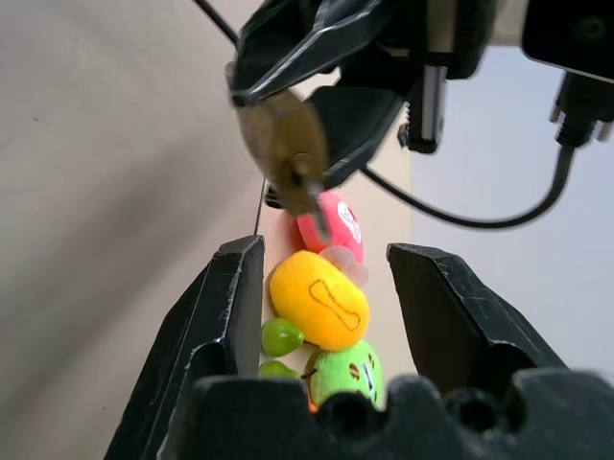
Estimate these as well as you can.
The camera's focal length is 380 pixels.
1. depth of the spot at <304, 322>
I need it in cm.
Roughly 29.2 centimeters.
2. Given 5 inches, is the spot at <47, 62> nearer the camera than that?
no
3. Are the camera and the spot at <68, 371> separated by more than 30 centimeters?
no
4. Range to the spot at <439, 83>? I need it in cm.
It's 13.3 centimeters away.
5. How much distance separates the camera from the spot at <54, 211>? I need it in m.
I'd say 0.181 meters.
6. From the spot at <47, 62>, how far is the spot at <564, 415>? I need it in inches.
Straight line: 9.6 inches.
